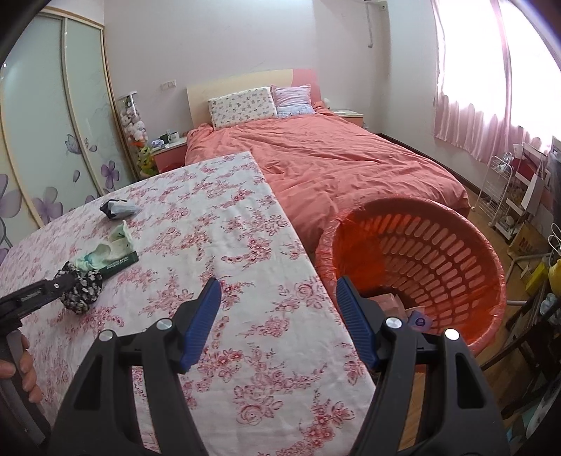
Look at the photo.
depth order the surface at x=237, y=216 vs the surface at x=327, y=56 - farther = The surface at x=327, y=56
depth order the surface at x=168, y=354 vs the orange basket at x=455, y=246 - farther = The orange basket at x=455, y=246
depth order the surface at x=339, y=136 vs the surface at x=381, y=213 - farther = The surface at x=339, y=136
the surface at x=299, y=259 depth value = 9.0 inches
